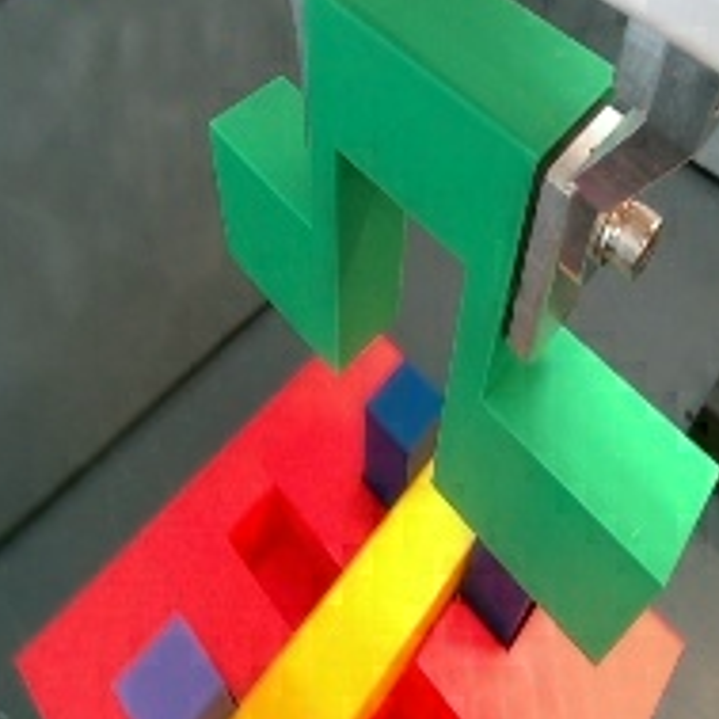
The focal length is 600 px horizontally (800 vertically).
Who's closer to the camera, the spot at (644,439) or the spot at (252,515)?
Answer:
The closer one is the spot at (644,439).
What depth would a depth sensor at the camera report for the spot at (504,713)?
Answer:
Maybe 276 mm.
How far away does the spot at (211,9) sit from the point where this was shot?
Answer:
Around 420 mm.
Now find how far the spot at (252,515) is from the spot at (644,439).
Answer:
Close to 229 mm.
